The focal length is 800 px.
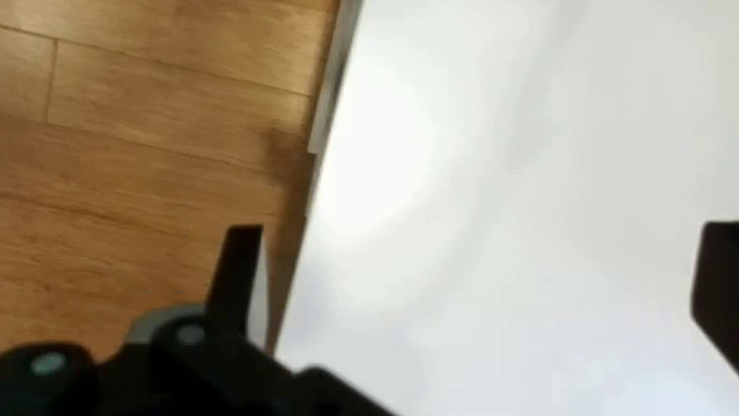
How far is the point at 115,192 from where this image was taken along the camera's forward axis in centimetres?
130.0

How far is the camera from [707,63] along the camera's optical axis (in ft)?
1.711

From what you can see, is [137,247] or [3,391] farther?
[137,247]

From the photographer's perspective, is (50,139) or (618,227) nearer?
(618,227)

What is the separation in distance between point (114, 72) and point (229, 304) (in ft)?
3.945

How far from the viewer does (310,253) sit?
0.547 m

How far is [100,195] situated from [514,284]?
0.925m

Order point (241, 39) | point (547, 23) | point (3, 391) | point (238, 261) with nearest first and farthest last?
point (3, 391)
point (238, 261)
point (547, 23)
point (241, 39)

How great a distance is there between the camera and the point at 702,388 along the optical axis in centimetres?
57.8

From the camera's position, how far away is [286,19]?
122.6 centimetres

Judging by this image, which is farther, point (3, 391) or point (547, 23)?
point (547, 23)

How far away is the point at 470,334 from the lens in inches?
22.29

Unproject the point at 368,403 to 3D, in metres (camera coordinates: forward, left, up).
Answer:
(0.094, 0.000, -0.023)

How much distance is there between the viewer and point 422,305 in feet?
1.835

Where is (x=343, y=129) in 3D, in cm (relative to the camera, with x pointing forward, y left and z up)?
(52.1, 1.7, 5.2)

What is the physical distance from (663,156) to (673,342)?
13.2cm

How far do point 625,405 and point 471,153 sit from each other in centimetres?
21.4

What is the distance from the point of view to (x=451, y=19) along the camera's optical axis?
50.6 centimetres

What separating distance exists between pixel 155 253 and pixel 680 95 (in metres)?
0.992

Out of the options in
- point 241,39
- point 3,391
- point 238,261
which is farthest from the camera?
point 241,39

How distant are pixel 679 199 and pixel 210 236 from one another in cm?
90.9

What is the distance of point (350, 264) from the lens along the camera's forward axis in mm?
549

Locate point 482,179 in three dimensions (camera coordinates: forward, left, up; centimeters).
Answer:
(53.5, -7.5, 2.0)
